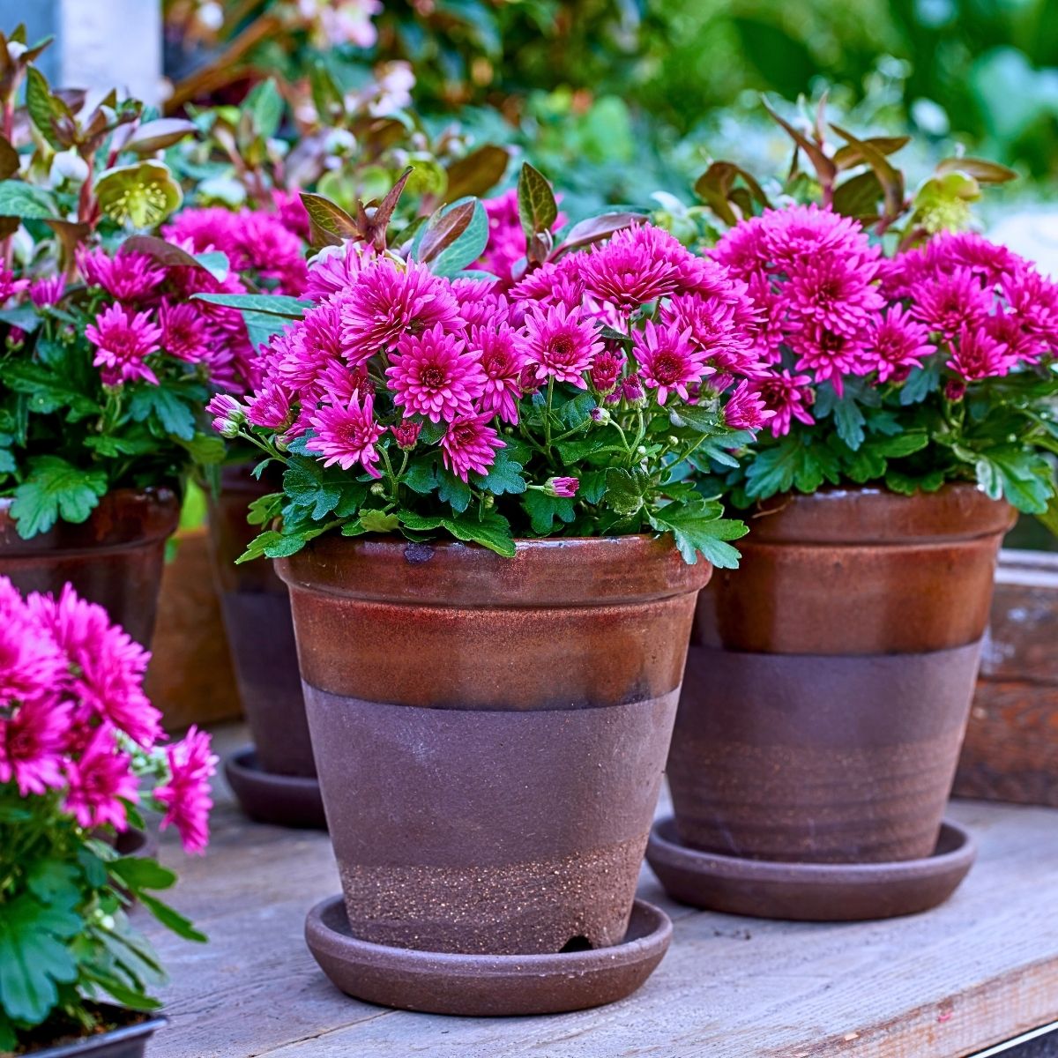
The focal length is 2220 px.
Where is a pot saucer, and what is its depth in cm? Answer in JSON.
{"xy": [486, 972], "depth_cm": 94.0}
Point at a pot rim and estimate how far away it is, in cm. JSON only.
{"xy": [497, 571], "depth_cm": 91.1}
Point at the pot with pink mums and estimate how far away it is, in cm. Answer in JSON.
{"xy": [498, 592], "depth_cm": 91.3}
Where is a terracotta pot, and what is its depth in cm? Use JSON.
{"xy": [492, 730], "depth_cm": 92.5}
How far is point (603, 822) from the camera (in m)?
0.95
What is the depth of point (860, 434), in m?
1.04
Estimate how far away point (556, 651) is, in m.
0.93
